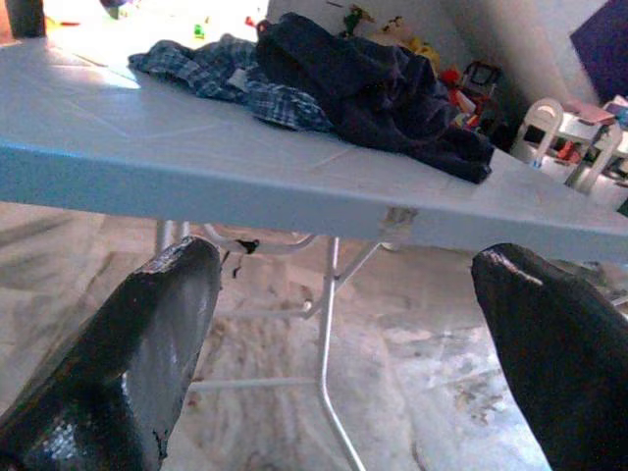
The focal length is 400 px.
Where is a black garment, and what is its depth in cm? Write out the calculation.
Position in the image: (380, 93)
Endpoints: (360, 144), (392, 47)
Size in the image = √((392 − 360)² + (144 − 47)²) = 102 px
Physical size ≈ 11.8 cm
Depth = focal length × physical size ÷ size in the image = 400 × 11.8 ÷ 102 = 46.3 cm
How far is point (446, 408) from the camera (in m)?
1.076
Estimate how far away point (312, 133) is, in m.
0.473
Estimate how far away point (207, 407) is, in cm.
90.9
